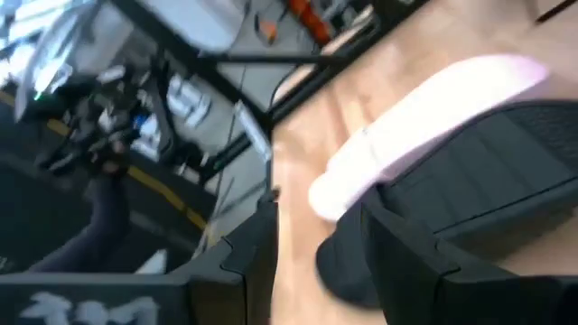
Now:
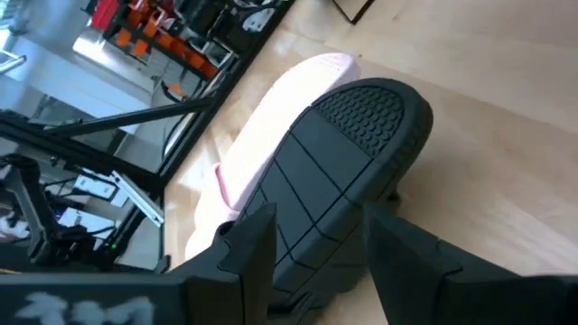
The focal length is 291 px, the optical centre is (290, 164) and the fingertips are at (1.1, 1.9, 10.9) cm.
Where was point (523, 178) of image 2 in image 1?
out of view
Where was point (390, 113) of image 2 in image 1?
out of view
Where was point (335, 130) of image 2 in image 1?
[532, 139]
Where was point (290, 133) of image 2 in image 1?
[470, 125]
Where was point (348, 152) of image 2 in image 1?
[548, 162]
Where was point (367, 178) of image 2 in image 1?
[570, 188]
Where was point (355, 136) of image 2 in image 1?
[559, 151]
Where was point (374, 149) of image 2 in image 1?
out of view
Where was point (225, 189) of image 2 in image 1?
[373, 151]
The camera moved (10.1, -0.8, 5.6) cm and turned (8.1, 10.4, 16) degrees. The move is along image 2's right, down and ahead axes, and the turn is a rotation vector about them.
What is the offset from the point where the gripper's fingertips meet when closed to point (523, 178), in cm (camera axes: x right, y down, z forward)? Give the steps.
Same point in image 1: out of view, so can't triangulate
Depth ≈ 16.2 cm
Right of the camera ≈ 13.2 cm
Down from the camera ≈ 0.8 cm
Offset = (right, down, depth) − fingertips = (13.2, 0.8, 16.2) − (1.1, 1.9, 10.9) = (12.1, -1.1, 5.3) cm
Between the fingers? no
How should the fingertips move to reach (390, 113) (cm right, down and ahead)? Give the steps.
Same point in image 1: out of view, so can't triangulate
Depth ≈ 16.4 cm
Right of the camera = (x − centre x) × depth ÷ focal length = (390 − 290) × 16.4 ÷ 291 = 5.6 cm
Down from the camera = (y − centre y) × depth ÷ focal length = (113 − 164) × 16.4 ÷ 291 = -2.9 cm
Offset = (right, down, depth) − fingertips = (5.6, -2.9, 16.4) − (1.1, 1.9, 10.9) = (4.5, -4.8, 5.5) cm
Between the fingers? no
